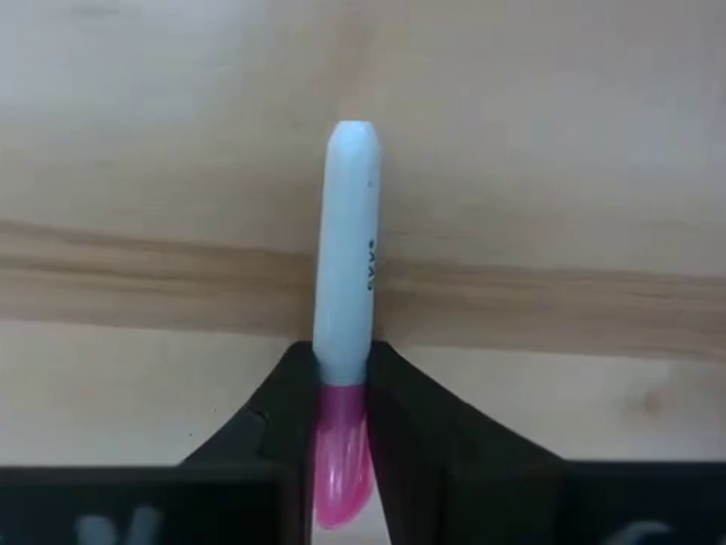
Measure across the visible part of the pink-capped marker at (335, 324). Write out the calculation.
Actual span ≈ 1.1 cm
Opposite edges: (315, 324), (371, 325)
Span in pixels = √((371 - 315)² + (325 - 324)²) = 56 px
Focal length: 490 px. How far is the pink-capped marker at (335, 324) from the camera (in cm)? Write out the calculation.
Distance = focal length · actual span / span in pixels = 490 · 1.1 / 56 = 9.6 cm
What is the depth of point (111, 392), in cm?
11.4
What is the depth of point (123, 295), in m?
0.107
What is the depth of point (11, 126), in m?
0.096
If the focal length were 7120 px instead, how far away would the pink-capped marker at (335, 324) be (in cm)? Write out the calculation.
Distance = focal length · actual span / span in pixels = 7120 · 1.1 / 56 = 139.9 cm
